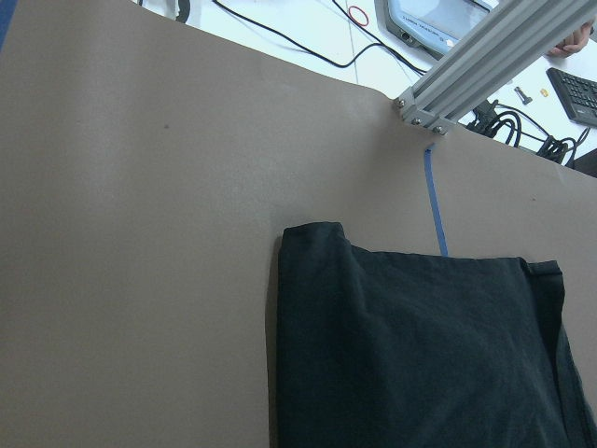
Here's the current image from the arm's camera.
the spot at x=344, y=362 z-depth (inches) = 12.1
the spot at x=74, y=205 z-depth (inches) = 11.0
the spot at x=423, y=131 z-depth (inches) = 19.3
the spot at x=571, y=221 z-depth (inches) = 22.8
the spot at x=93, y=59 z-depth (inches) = 12.9
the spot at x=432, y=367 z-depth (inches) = 13.8
